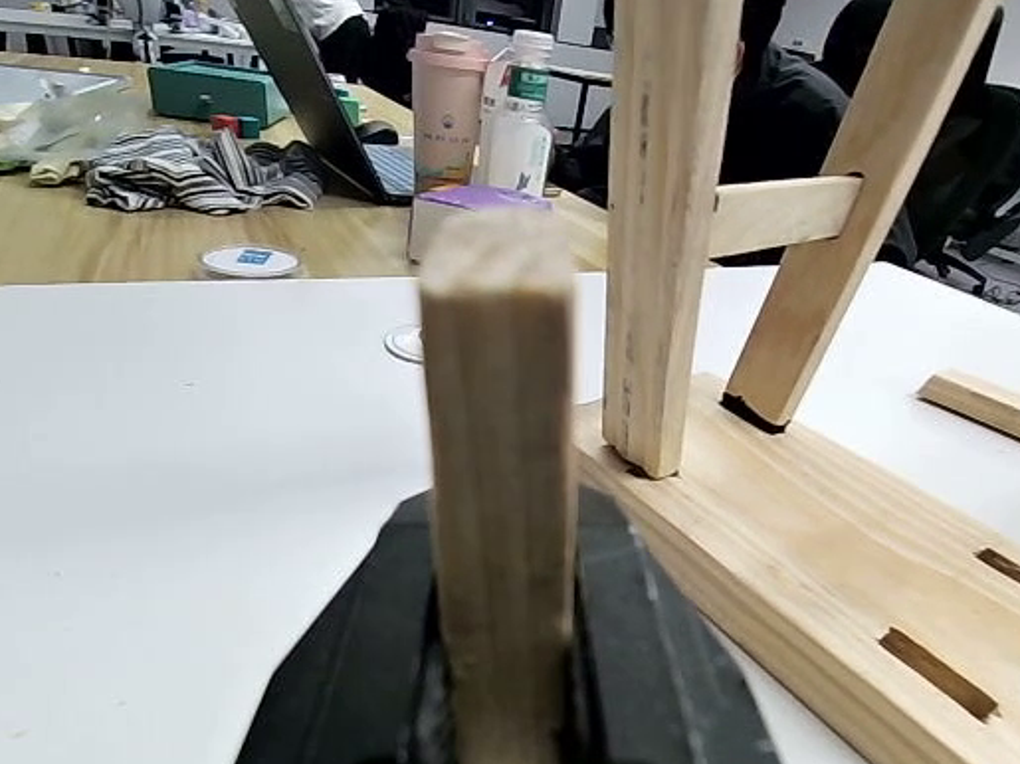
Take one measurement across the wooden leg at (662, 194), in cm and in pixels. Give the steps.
Actual size ≈ 3.4 cm
Edge pixels: (611, 190), (713, 199)
Apparent size = √((713 - 611)² + (199 - 190)²) = 102 px
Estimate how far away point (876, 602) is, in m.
0.224
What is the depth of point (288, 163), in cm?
76.0
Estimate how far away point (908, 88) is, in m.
0.242
